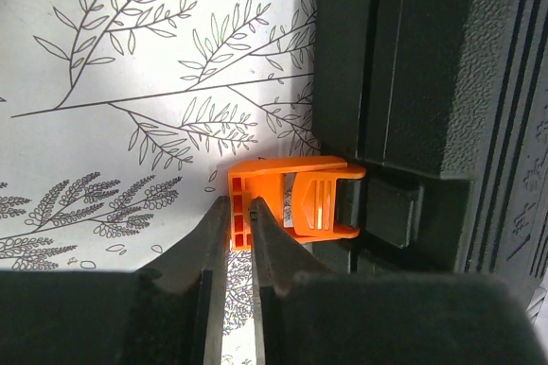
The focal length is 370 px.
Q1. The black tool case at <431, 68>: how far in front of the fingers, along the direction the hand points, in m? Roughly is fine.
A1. 0.01

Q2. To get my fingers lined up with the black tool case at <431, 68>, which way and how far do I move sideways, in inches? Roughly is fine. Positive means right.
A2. +2

